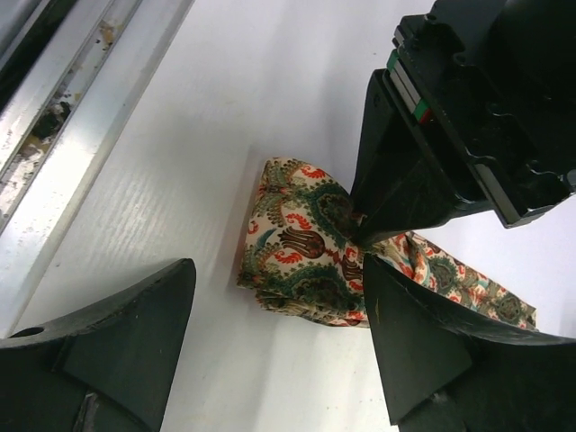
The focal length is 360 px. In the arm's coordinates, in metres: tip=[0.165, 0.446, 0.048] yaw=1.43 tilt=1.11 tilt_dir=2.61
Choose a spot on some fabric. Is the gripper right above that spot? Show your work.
Fabric: at (301, 265)
Where the gripper would land: (277, 264)
Offset right in the image ≈ 0.004 m
Offset up in the image ≈ 0.001 m
Image right, in the arm's axes = (cos(yaw), sin(yaw)) = (cos(1.43), sin(1.43)) = (0.140, 0.990)
Image up, in the arm's axes = (-sin(yaw), cos(yaw)) = (-0.990, 0.140)
Move = offset right × image right + offset up × image up = 0.004 × (0.140, 0.990) + 0.001 × (-0.990, 0.140) = (0.000, 0.004) m
New position = tip + move = (0.165, 0.446) + (0.000, 0.004) = (0.165, 0.450) m
Length of the move = √(0.000² + 0.004²) = 0.004 m
Lined up (within 0.02 m)? 0.004 < 0.02, so yes
